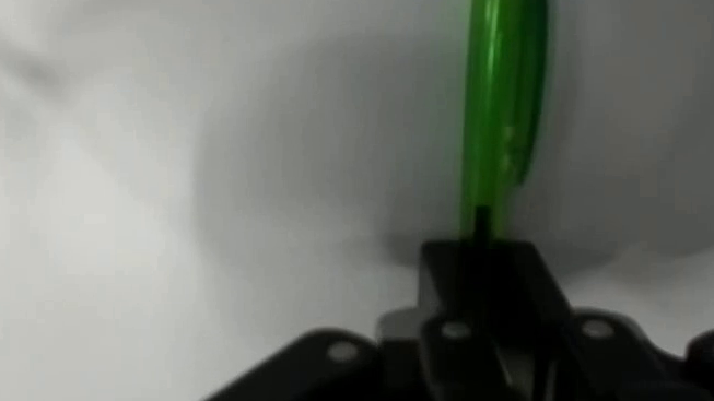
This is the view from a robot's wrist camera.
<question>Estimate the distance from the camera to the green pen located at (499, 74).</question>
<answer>6.2 inches</answer>
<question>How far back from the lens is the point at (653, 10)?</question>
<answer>6.4 inches</answer>
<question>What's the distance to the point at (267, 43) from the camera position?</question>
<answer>6.2 inches</answer>
